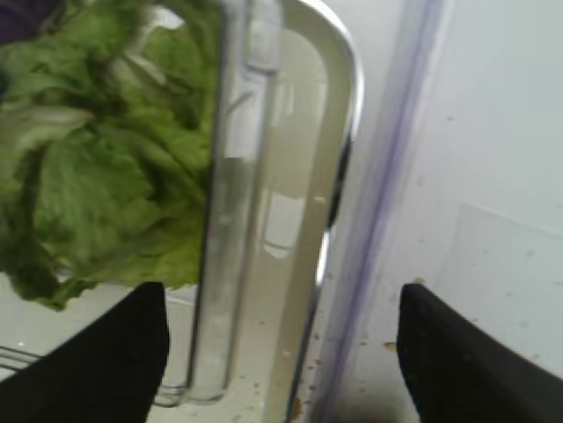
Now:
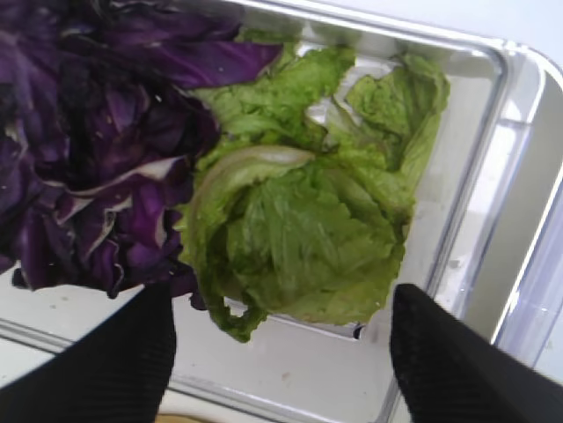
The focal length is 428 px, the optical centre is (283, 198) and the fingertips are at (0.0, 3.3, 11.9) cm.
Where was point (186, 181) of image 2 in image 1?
out of view
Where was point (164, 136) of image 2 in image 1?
out of view
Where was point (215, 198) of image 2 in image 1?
[4, 165]
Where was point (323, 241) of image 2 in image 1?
[108, 205]
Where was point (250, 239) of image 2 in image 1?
[49, 206]
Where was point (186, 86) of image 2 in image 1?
out of view
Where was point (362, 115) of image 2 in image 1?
[164, 70]
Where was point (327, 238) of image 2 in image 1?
[112, 201]
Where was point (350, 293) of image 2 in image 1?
[173, 255]
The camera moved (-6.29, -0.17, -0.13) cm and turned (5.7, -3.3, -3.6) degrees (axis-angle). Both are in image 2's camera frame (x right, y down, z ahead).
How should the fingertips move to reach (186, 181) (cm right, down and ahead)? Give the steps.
Match in image 1: out of view, so can't triangulate
Depth ≈ 16.7 cm
Right of the camera = (x − centre x) × depth ÷ focal length = (186 − 283) × 16.7 ÷ 428 = -3.8 cm
Down from the camera = (y − centre y) × depth ÷ focal length = (181 − 198) × 16.7 ÷ 428 = -0.7 cm
From the fingertips = (right, down, depth) − fingertips = (-3.8, -0.7, 16.7) − (0.0, 3.3, 11.9) = (-3.8, -4.0, 4.8) cm
Would the fingertips close on that exact spot? no
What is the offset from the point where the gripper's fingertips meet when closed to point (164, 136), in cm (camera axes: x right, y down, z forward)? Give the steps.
Match in image 1: out of view, so can't triangulate
Depth ≈ 15.9 cm
Right of the camera = (x − centre x) × depth ÷ focal length = (164 − 283) × 15.9 ÷ 428 = -4.4 cm
Down from the camera = (y − centre y) × depth ÷ focal length = (136 − 198) × 15.9 ÷ 428 = -2.3 cm
From the fingertips = (right, down, depth) − fingertips = (-4.4, -2.3, 15.9) − (0.0, 3.3, 11.9) = (-4.4, -5.6, 4.0) cm
Would the fingertips close on that exact spot? no
